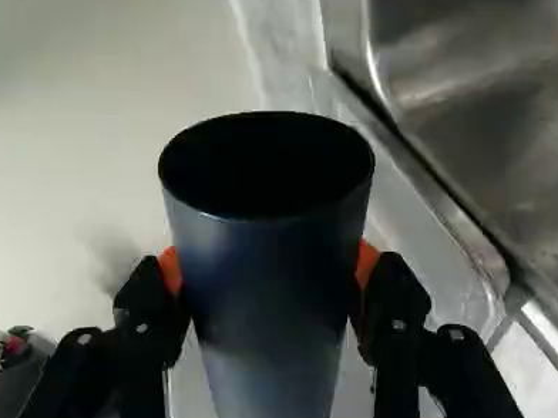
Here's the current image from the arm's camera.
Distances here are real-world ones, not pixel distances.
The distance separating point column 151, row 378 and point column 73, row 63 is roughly 40.9 centimetres.
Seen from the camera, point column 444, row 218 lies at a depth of 22.8 centimetres.
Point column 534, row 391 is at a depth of 26.6 centimetres.
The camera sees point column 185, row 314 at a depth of 15.3 centimetres.
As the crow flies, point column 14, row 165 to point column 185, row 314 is 45.1 centimetres.
